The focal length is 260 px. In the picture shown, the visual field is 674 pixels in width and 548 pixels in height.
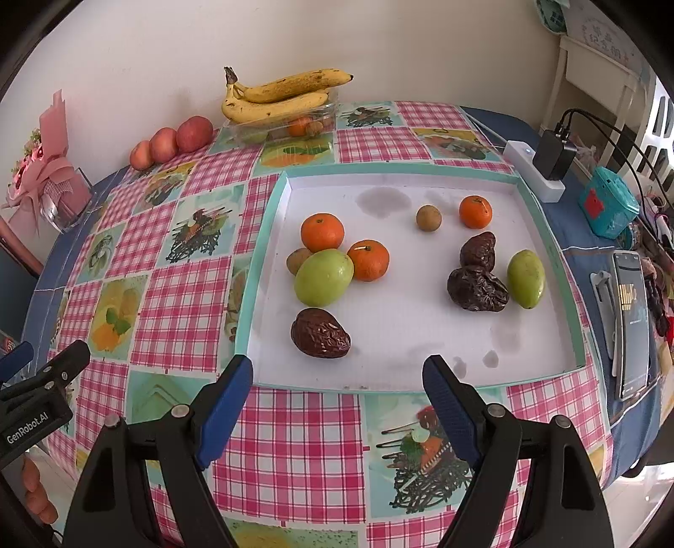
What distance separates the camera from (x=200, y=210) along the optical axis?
308 mm

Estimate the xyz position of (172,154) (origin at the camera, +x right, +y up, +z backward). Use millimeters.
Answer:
(-344, 284, -409)

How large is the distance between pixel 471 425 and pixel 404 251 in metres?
0.191

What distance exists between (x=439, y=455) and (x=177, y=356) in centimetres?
24.8

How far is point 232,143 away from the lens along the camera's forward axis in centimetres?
40.1

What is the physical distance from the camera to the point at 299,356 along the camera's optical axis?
202 millimetres

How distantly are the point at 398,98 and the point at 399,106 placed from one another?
0.138 feet

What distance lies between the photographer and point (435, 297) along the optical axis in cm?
21.1

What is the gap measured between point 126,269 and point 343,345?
12.89 inches

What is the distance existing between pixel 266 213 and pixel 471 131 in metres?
0.386

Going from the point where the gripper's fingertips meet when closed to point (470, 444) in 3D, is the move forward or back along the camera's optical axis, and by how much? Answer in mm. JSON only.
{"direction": "back", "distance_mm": 69}

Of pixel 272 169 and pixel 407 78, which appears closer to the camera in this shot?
pixel 272 169

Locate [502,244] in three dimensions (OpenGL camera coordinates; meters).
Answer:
(0.175, 0.047, -0.228)

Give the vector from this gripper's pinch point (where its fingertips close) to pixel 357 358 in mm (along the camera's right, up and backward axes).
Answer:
(16, -17, -67)

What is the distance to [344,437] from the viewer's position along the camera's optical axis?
0.555ft

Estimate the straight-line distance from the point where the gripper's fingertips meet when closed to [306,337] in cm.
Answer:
5.4

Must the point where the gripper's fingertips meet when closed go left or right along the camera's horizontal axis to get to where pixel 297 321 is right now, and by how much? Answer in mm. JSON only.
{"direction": "left", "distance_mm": 30}

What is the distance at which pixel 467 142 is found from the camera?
1.074ft

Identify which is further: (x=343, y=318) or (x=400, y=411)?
(x=343, y=318)

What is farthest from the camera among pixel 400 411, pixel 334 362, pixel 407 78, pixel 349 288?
pixel 407 78

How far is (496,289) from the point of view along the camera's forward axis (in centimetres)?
18.2

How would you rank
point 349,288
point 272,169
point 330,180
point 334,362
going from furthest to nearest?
point 272,169, point 330,180, point 349,288, point 334,362

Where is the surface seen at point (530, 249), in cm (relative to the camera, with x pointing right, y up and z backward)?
(21.4, 4.4, -22.2)

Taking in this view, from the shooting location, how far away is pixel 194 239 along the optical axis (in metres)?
0.285

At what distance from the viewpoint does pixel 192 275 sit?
25.7 cm

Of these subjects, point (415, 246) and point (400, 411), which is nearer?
point (400, 411)

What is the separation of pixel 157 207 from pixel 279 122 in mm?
235
